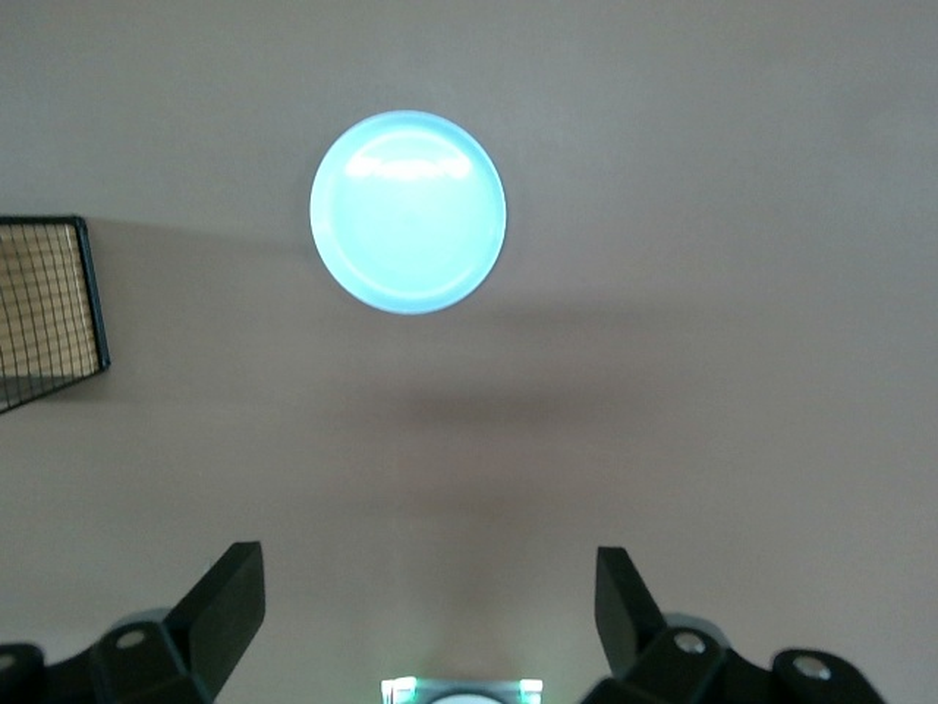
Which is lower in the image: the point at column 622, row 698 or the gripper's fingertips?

the point at column 622, row 698

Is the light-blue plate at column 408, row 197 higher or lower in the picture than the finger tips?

higher

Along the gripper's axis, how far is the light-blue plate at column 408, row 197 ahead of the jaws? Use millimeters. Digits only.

405

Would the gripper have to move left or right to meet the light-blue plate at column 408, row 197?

left

